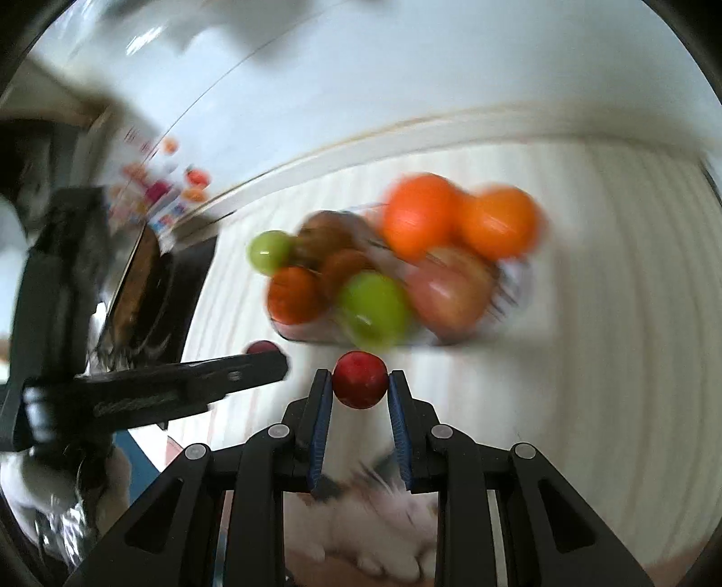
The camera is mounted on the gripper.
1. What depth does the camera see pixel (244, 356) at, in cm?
It's about 15.5 centimeters away.
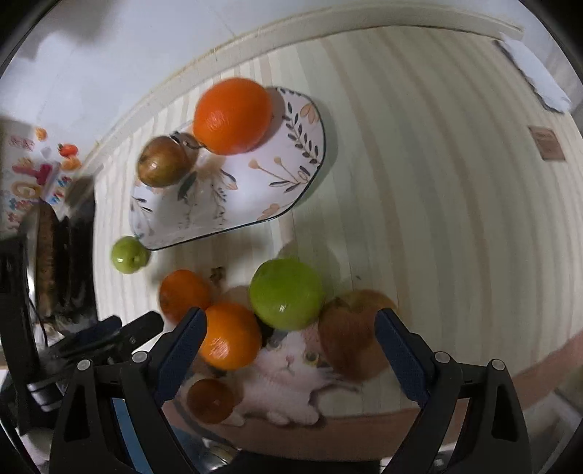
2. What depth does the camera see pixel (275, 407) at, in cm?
It's about 20.2 centimeters away.
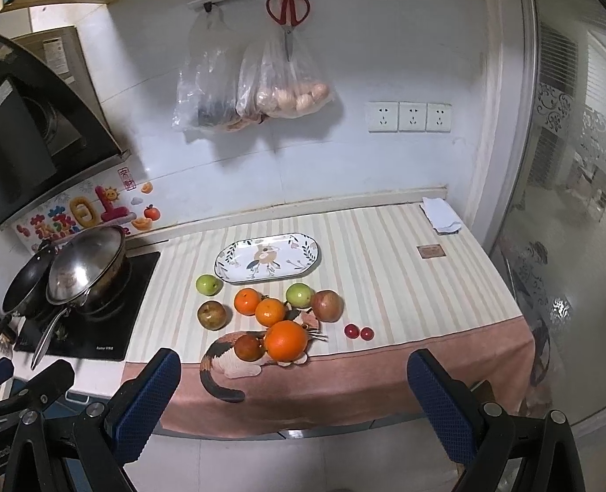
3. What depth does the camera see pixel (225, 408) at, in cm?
It's about 46.3 centimeters away.
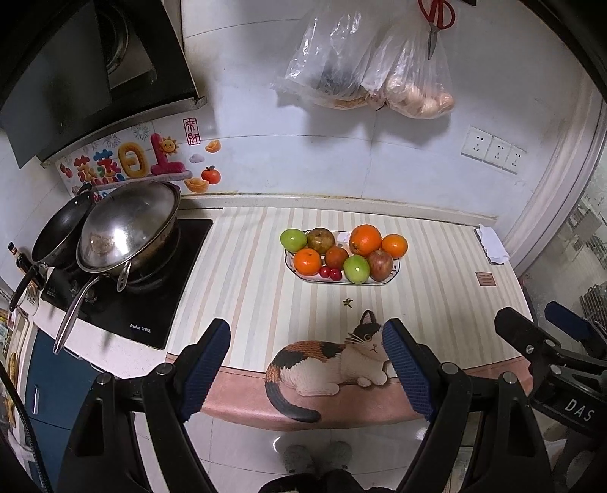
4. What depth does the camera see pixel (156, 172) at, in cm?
It's about 60.0 centimeters away.
